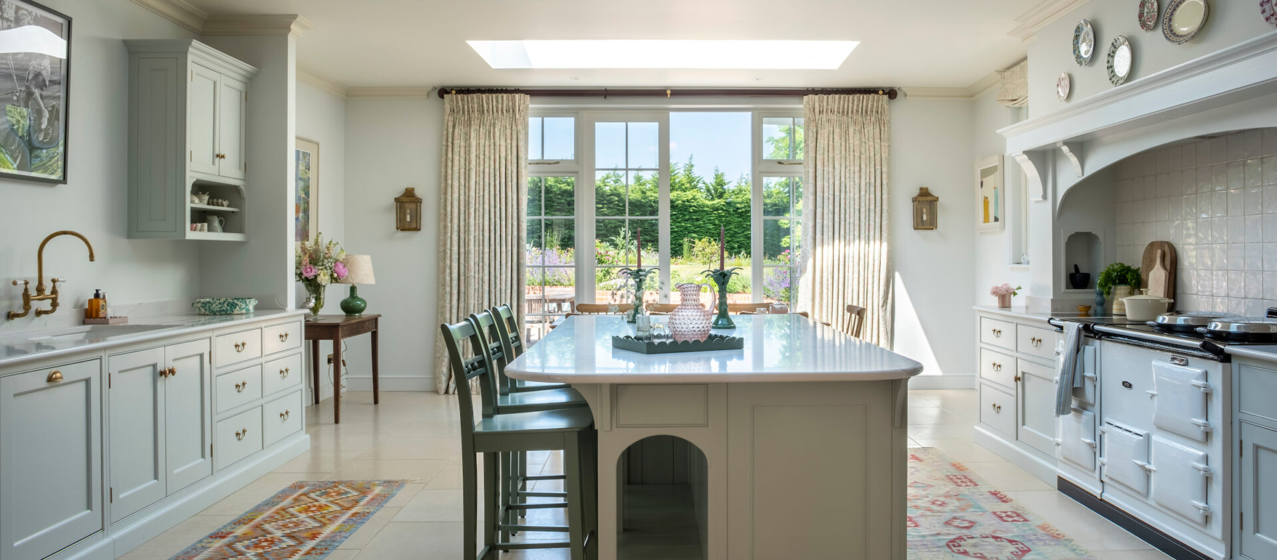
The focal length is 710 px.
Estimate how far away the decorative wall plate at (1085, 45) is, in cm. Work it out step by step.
Opposite edges: (1084, 18), (1084, 66)
Real size ≈ 24.2 cm
Apparent size = 66 - 18 = 48 px
Distance from the camera = focal length · real size / apparent size = 710 · 24.2 / 48 = 358.0 cm
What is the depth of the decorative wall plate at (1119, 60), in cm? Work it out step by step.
Opposite edges: (1119, 35), (1119, 85)
Real size ≈ 23.8 cm
Apparent size = 85 - 35 = 50 px
Distance from the camera = focal length · real size / apparent size = 710 · 23.8 / 50 = 338.0 cm
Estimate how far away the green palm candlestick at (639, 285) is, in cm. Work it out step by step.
Opposite edges: (636, 269), (636, 323)
Real size ≈ 25.5 cm
Apparent size = 323 - 269 = 54 px
Distance from the camera = focal length · real size / apparent size = 710 · 25.5 / 54 = 335.3 cm
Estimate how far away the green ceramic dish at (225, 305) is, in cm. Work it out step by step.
Opposite edges: (193, 304), (257, 303)
Real size ≈ 35.9 cm
Apparent size = √((257 - 193)² + (304 - 303)²) = 64 px
Distance from the camera = focal length · real size / apparent size = 710 · 35.9 / 64 = 398.3 cm
